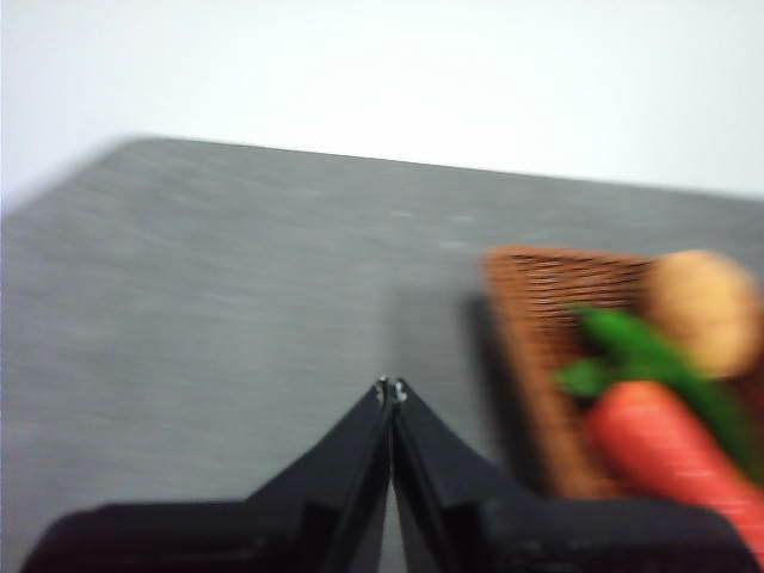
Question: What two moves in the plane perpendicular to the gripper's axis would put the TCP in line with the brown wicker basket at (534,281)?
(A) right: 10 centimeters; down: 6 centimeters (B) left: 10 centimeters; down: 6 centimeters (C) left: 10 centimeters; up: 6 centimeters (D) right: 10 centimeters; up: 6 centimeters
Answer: (A) right: 10 centimeters; down: 6 centimeters

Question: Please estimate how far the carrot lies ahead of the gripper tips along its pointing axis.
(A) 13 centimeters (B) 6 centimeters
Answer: (A) 13 centimeters

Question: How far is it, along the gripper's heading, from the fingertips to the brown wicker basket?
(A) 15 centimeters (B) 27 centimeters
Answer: (B) 27 centimeters

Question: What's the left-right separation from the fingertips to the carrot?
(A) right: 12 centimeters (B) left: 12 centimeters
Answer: (A) right: 12 centimeters

